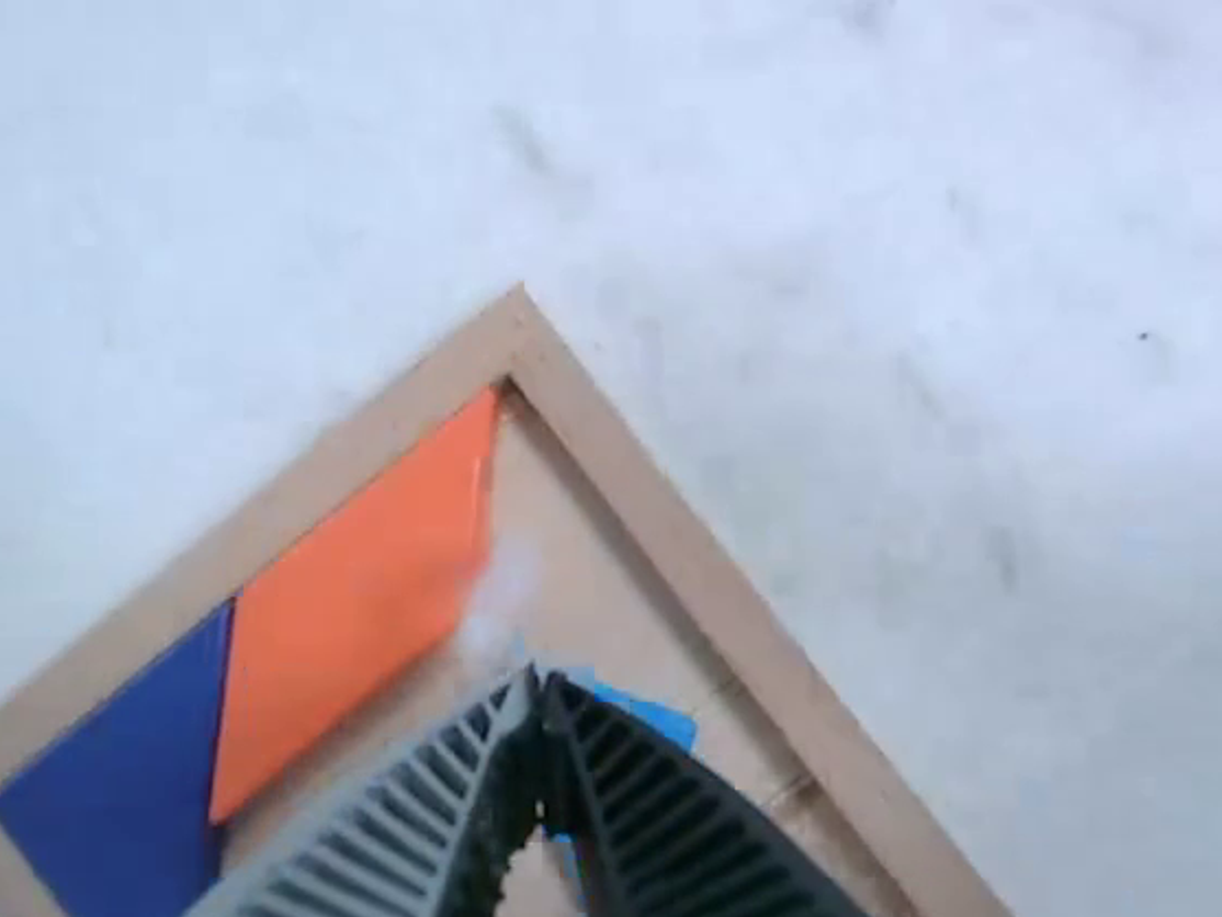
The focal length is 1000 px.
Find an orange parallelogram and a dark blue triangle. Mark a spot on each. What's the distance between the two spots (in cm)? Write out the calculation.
Orange parallelogram: pixel (358, 595), depth ≈ 14.4 cm
Dark blue triangle: pixel (110, 804), depth ≈ 14.3 cm
Difference in the image plane ≈ 4.6 cm
Depth difference = 14.4 − 14.3 = 0.1 cm
Total distance = √(difference in the image plane² + depth difference²) = √(4.6² + 0.1²) = 4.6 cm
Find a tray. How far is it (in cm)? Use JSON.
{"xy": [222, 578], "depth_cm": 14.6}
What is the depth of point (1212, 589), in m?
0.145
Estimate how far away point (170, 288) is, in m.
0.148
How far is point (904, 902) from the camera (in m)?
0.146
